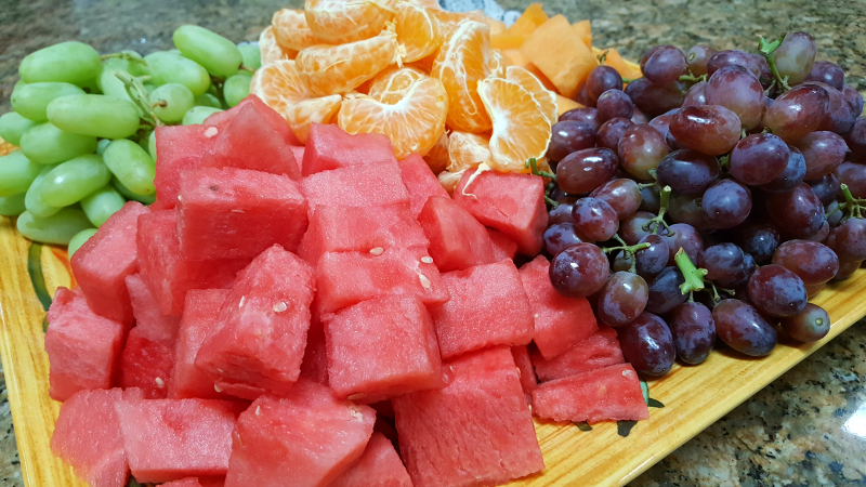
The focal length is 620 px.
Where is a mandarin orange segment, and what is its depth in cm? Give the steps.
Location: (401, 117)
Edges: (337, 122), (447, 113)
Size in pixels = sqrt((447 - 337)^2 + (122 - 113)^2) = 110 px
Physical size ≈ 3.9 cm
Depth = focal length * physical size / size in pixels = 620 * 3.9 / 110 = 22.0 cm
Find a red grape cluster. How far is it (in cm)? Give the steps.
Location: (710, 198)
Edges: (593, 305), (840, 71)
Size in pixels = sqrt((840 - 593)^2 + (305 - 71)^2) = 340 px
Physical size ≈ 10.5 cm
Depth = focal length * physical size / size in pixels = 620 * 10.5 / 340 = 19.1 cm
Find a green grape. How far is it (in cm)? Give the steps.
Location: (94, 116)
Edges: (48, 110), (140, 120)
Size in pixels = sqrt((140 - 48)^2 + (120 - 110)^2) = 93 px
Physical size ≈ 3.4 cm
Depth = focal length * physical size / size in pixels = 620 * 3.4 / 93 = 22.7 cm
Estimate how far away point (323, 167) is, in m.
0.199
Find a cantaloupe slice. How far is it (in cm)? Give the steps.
Location: (562, 58)
Edges: (539, 26), (580, 84)
Size in pixels = sqrt((580 - 539)^2 + (84 - 26)^2) = 71 px
Physical size ≈ 3.1 cm
Depth = focal length * physical size / size in pixels = 620 * 3.1 / 71 = 27.1 cm
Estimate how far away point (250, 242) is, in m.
0.179
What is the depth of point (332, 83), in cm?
23.2
